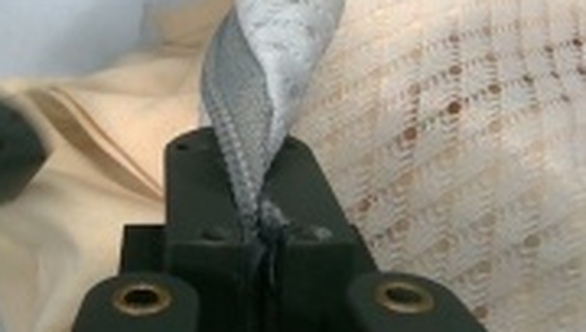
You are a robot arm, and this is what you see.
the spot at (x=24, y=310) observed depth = 21.9 cm
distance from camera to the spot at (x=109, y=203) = 21.7 cm
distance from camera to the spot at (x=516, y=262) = 14.9 cm
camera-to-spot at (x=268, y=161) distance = 9.5 cm
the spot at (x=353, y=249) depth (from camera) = 8.0 cm
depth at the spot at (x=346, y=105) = 13.9 cm
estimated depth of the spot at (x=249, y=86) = 9.8 cm
